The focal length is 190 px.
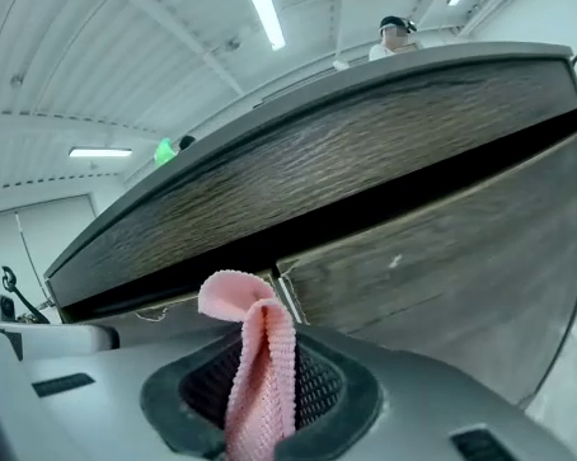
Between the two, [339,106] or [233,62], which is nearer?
[339,106]

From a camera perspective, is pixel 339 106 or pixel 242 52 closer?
pixel 339 106

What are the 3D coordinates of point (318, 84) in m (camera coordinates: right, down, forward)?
(0.018, -0.080, 0.091)

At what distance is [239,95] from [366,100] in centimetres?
393.9

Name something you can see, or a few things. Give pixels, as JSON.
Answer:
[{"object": "pink cloth", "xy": [257, 374]}, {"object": "cabinet doors", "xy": [456, 272]}]

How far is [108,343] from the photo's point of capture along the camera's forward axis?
85mm

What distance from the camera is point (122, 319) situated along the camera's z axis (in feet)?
0.505

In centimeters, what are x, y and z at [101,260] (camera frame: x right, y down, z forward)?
(-18.2, 3.1, 13.7)

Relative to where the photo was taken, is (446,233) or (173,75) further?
(173,75)

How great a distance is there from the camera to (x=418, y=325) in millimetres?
127

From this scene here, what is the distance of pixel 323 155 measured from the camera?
0.101 m

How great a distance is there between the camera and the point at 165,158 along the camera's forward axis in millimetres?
429

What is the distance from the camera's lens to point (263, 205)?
0.111m

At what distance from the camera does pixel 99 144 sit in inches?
81.85

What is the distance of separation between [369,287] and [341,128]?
9.9 centimetres

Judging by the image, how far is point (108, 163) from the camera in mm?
2878

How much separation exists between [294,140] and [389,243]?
3.28 inches

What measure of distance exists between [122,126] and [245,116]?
379.8 cm
